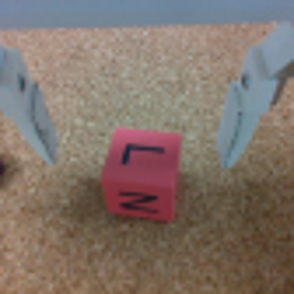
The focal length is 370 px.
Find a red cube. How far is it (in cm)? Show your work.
Pixel: (141, 176)
Opposite edges: (135, 216), (145, 129)
Span in the image = sqrt((145 - 135)^2 + (216 - 129)^2) = 88 px
True span ≈ 4.5 cm
Distance = focal length * true span / span in the image = 370 * 4.5 / 88 = 18.9 cm
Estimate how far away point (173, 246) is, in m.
0.19
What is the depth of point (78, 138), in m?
0.24
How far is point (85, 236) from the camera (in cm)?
19.1
